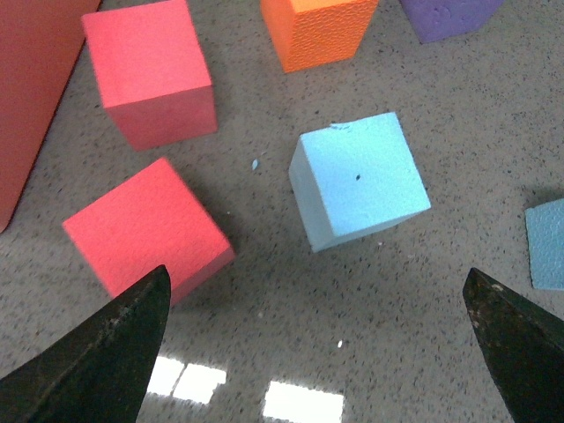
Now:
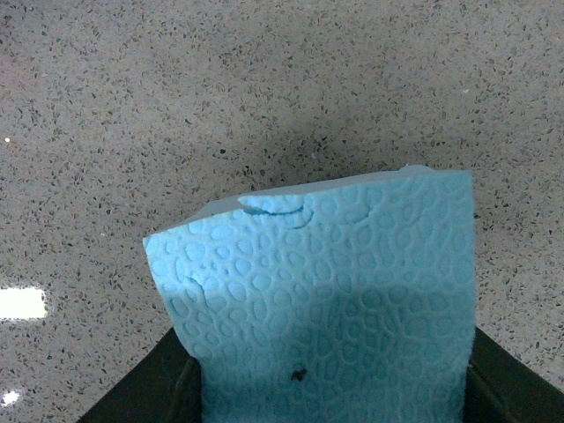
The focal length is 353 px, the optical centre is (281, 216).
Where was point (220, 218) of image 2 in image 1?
moved
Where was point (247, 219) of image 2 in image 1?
moved
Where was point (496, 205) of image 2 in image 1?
out of view
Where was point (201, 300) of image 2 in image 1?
moved
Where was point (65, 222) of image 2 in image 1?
hidden
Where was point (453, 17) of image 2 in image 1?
out of view
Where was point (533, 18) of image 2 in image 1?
out of view
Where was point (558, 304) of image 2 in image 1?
out of view
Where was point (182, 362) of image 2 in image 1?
on the gripper
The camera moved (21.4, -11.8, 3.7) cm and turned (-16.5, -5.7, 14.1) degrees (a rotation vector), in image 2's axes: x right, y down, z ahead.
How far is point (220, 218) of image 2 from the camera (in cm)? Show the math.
In image 1: it moved, so can't triangulate
Depth by eye ≈ 6.4 cm
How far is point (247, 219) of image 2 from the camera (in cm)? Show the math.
In image 1: it moved, so can't triangulate
Depth by eye ≈ 6.3 cm
